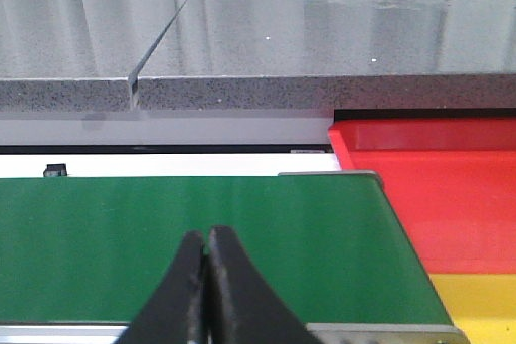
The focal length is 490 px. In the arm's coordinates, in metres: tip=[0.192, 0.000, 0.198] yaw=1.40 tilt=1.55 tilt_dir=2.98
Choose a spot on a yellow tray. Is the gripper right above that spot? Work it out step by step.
Yellow tray: pixel (486, 305)
Where the gripper would land: below the image
Error right in the image ≈ 0.178 m
Error up in the image ≈ 0.172 m
Image right, in the arm's axes = (cos(yaw), sin(yaw)) = (cos(1.40), sin(1.40)) = (0.170, 0.985)
Image up, in the arm's axes = (-sin(yaw), cos(yaw)) = (-0.985, 0.170)
Move = error right × image right + error up × image up = 0.178 × (0.170, 0.985) + 0.172 × (-0.985, 0.170) = (-0.139, 0.205) m
Target = tip + move = (0.192, 0.000) + (-0.139, 0.205) = (0.053, 0.205) m
Length of the move = √((-0.139)² + 0.205²) = 0.248 m
Lined up (within 0.02 m)? 0.248 ≥ 0.02, so no
